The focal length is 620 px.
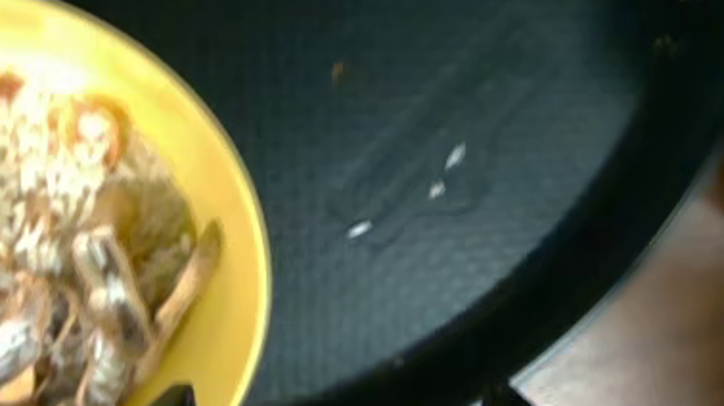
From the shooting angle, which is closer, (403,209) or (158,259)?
(158,259)

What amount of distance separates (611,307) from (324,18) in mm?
155

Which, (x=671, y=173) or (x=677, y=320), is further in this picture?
(x=677, y=320)

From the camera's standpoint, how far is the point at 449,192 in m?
0.198

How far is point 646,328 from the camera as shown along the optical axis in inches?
9.78

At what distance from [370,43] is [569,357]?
14.2 centimetres

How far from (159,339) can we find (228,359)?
0.070 feet

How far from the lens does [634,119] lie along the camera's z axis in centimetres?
21.7

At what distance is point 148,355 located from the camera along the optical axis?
0.489ft

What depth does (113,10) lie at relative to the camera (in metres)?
0.153

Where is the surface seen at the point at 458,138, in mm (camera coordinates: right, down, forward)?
(30, -20, 195)

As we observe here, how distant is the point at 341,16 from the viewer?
17.3cm

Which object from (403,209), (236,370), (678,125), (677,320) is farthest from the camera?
(677,320)

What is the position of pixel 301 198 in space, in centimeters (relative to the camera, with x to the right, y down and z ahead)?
(-1.8, -0.1, 18.2)

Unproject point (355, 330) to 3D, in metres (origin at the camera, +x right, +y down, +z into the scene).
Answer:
(-0.002, 0.041, 0.199)

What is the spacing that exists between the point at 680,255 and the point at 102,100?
21.5 cm

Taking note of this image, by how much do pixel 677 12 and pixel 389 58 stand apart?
0.106 metres

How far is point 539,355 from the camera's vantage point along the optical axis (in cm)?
20.6

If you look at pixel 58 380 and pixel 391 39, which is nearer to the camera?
pixel 58 380

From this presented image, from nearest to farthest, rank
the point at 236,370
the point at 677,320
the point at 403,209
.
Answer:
the point at 236,370, the point at 403,209, the point at 677,320

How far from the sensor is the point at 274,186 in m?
0.178

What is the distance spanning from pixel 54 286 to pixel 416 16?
0.395 feet

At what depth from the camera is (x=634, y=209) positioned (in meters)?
0.215
